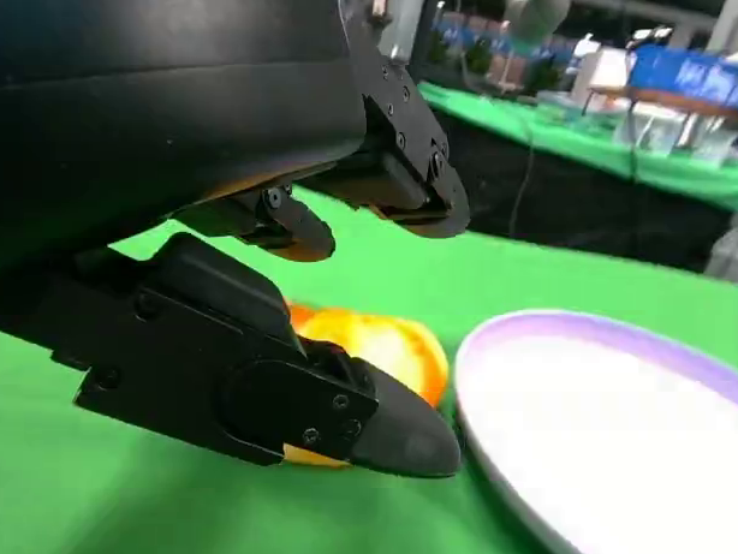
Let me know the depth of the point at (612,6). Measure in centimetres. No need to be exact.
461
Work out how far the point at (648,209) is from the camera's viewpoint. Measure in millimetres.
829
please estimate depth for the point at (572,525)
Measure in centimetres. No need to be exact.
18
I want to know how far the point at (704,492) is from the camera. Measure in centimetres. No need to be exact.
20
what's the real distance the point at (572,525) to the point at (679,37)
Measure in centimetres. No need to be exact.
598
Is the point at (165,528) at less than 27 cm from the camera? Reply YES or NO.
YES
